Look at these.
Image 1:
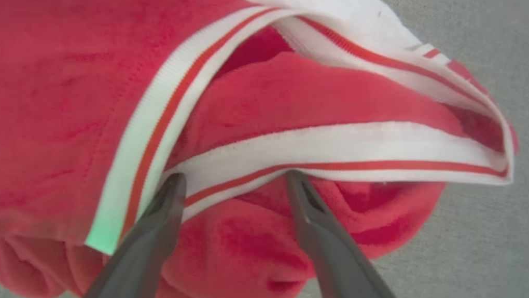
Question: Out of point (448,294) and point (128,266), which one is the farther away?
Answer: Point (448,294).

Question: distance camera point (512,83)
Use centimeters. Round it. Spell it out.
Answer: Sixteen centimetres.

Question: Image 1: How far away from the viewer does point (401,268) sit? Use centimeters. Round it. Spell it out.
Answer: Fifteen centimetres.

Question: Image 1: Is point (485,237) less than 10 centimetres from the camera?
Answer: No.

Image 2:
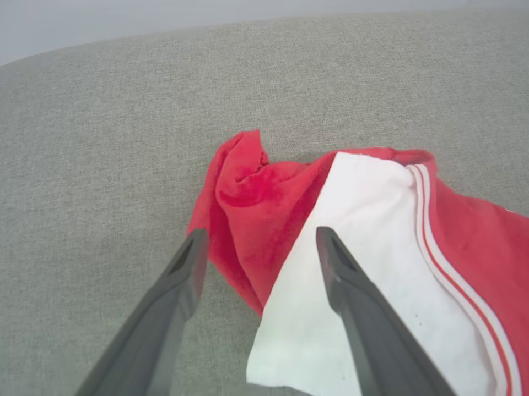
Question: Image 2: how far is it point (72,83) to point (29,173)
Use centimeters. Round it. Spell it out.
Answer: Nine centimetres.

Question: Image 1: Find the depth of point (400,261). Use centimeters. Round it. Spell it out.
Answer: Fifteen centimetres.

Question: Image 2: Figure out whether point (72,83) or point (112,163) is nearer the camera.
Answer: Point (112,163).

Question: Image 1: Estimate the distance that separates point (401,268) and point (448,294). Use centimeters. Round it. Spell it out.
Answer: Four centimetres.

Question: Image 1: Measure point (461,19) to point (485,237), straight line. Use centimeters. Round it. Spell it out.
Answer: Thirteen centimetres.

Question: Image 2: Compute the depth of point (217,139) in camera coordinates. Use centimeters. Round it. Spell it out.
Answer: Twenty-one centimetres.

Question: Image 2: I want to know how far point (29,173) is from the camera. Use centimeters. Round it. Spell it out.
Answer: Twenty-two centimetres.

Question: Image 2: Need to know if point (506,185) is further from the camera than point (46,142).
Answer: No.

